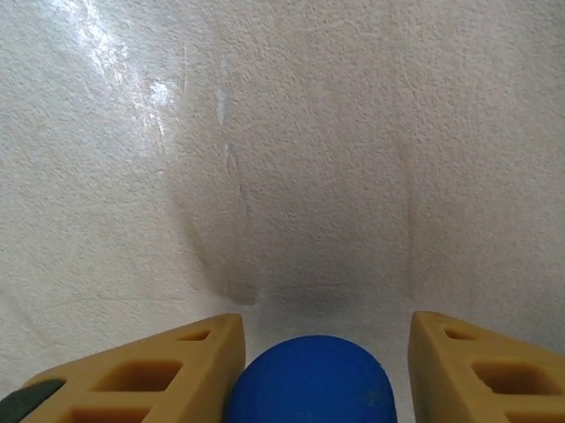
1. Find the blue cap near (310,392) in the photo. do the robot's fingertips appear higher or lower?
higher
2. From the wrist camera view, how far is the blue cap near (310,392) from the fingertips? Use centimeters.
roughly 1.9 centimeters
